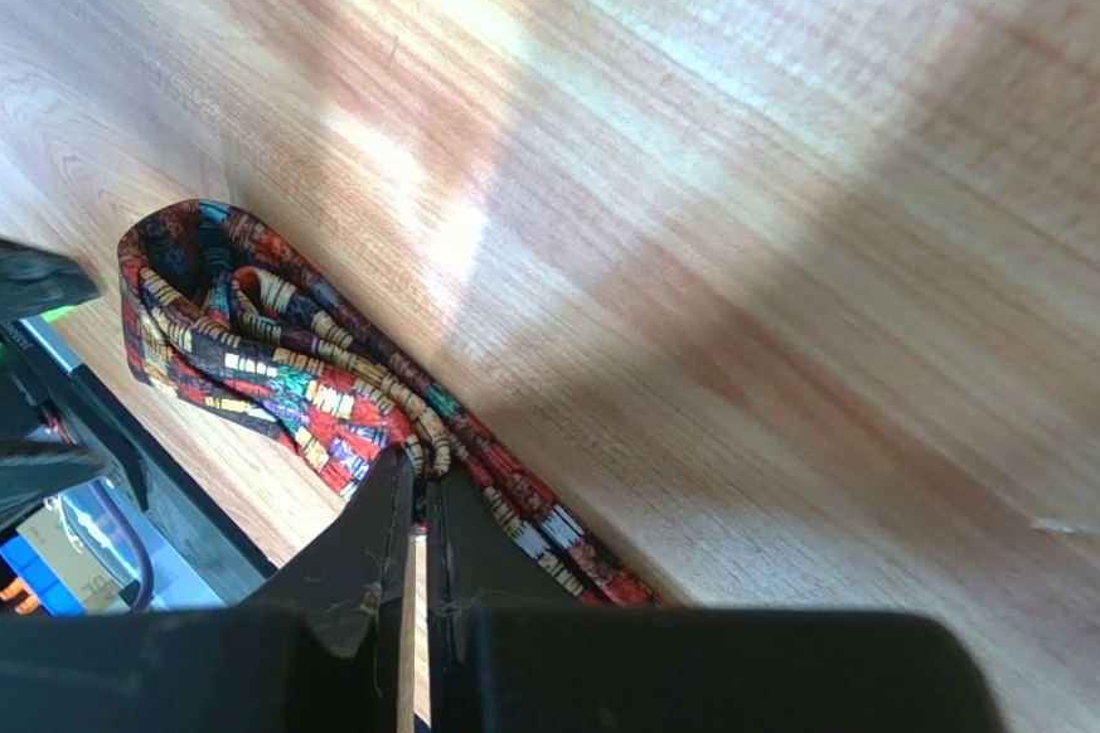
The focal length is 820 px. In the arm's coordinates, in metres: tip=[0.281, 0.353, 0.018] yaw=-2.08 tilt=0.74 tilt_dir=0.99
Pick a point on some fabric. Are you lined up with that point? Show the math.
Fabric: pixel (247, 335)
Spot straight below the gripper: (448, 447)
Error right in the image ≈ -0.033 m
Error up in the image ≈ 0.020 m
Image right, in the arm's axes = (cos(yaw), sin(yaw)) = (cos(-2.08), sin(-2.08)) = (-0.487, -0.873)
Image up, in the arm's axes = (-sin(yaw), cos(yaw)) = (0.873, -0.487)
Move = error right × image right + error up × image up = -0.033 × (-0.487, -0.873) + 0.020 × (0.873, -0.487) = (0.034, 0.019) m
Goal = tip + move = (0.281, 0.353) + (0.034, 0.019) = (0.315, 0.372) m
Length of the move = √(0.034² + 0.019²) = 0.039 m
Lined up (within 0.02 m)? 0.039 ≥ 0.02, so no
